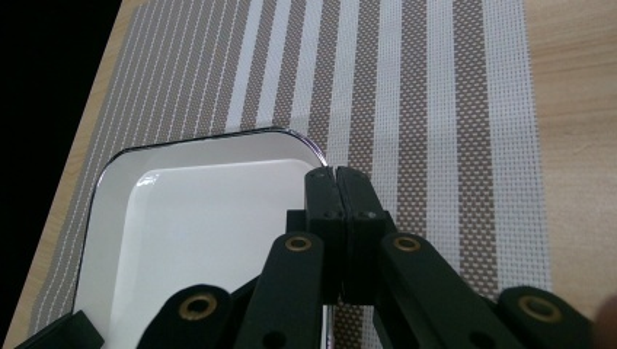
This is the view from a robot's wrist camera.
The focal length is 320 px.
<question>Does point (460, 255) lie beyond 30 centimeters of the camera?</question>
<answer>No.</answer>
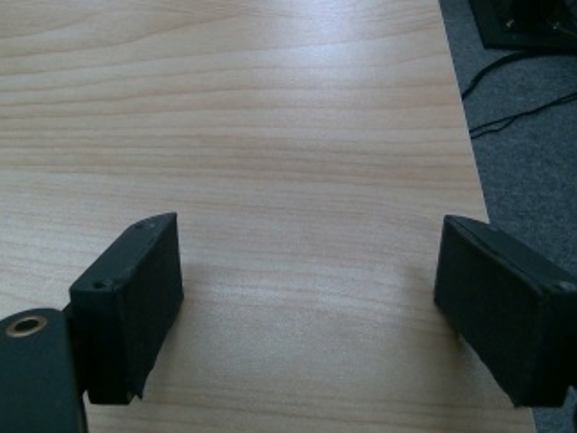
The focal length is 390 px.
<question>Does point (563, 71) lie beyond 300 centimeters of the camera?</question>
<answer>No.</answer>
